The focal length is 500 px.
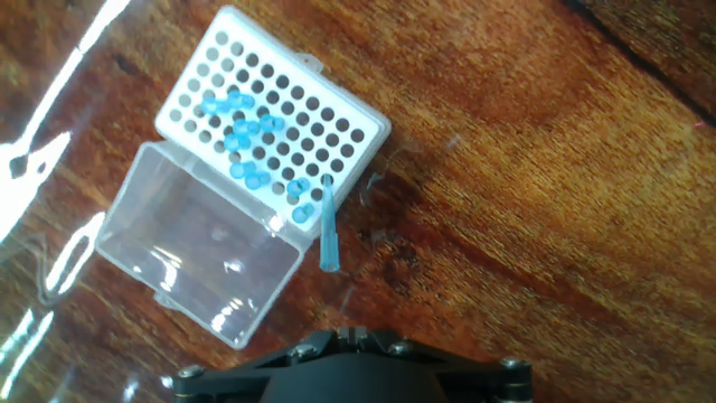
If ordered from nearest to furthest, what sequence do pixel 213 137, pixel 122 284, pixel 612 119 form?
pixel 213 137 < pixel 612 119 < pixel 122 284

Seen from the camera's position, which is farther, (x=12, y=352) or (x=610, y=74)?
(x=12, y=352)

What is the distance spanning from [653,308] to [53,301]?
41.3 cm

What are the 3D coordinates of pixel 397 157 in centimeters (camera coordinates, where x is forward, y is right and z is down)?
(32.3, 2.3, -2.5)

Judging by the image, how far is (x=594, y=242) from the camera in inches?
12.46

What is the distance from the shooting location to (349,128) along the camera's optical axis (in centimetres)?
27.5

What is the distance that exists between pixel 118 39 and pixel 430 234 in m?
0.24

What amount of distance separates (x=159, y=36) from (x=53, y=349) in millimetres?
244

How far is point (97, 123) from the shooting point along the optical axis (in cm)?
34.6

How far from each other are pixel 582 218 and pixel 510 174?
0.169 feet

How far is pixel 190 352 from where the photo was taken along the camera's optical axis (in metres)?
0.36

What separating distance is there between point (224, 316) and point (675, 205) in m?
0.30

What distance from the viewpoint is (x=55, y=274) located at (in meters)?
0.37

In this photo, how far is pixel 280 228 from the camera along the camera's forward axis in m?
0.29

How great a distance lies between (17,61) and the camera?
349 millimetres

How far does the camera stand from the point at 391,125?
318mm

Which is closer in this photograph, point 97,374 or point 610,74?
point 610,74

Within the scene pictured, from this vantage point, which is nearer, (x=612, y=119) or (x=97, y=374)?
(x=612, y=119)

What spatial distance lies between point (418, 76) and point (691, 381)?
0.857ft

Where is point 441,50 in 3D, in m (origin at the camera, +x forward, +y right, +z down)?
(0.314, 0.050, -0.091)

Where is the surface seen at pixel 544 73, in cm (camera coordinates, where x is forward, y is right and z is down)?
(31.0, 11.2, -7.6)

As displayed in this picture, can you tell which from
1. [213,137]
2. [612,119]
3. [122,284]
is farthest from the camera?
[122,284]

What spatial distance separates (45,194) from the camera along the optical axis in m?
0.36
